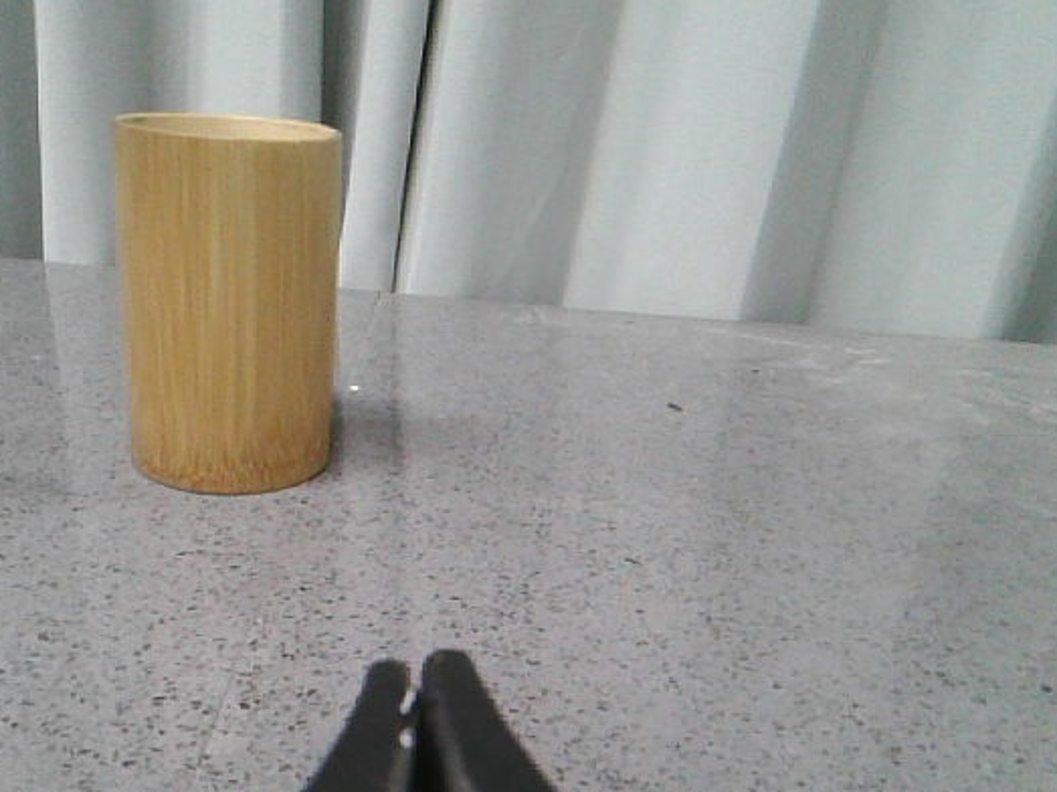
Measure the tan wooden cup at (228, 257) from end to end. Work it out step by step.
Real span ≈ 14.2 cm
Edge pixels: (228, 116), (228, 491)
Apparent span = 491 − 116 = 375 px
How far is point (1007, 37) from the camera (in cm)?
60.8
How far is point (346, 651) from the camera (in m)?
0.28
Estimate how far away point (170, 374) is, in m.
0.35
